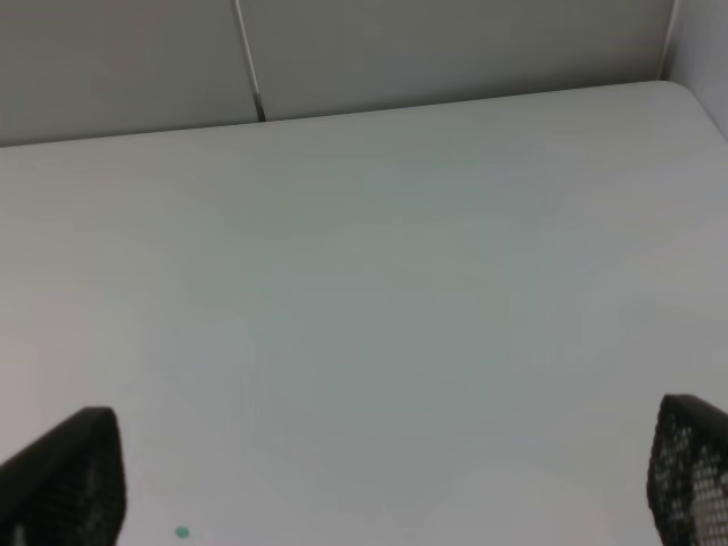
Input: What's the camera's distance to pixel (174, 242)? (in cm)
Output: ~56.0 cm
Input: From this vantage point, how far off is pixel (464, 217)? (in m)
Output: ~0.556 m
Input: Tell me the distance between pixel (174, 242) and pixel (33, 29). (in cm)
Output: ~24.3 cm
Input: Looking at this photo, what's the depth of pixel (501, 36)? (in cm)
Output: ~65.0 cm
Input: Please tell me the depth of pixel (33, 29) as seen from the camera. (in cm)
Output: ~61.6 cm
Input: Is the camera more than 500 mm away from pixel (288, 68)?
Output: yes
